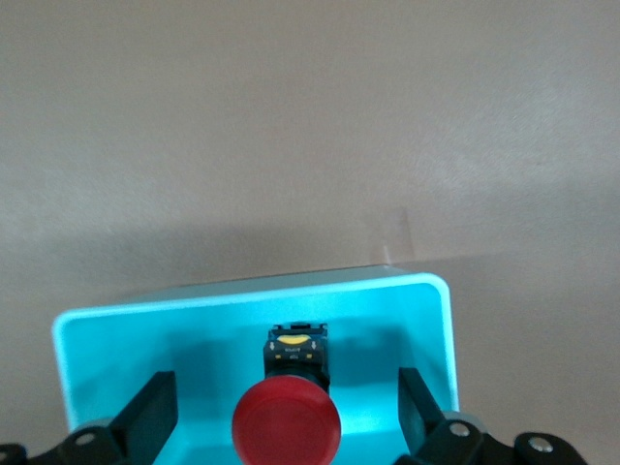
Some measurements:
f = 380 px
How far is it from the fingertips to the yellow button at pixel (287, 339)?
Around 2.6cm.

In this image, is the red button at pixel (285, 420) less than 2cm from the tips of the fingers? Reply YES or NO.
NO.

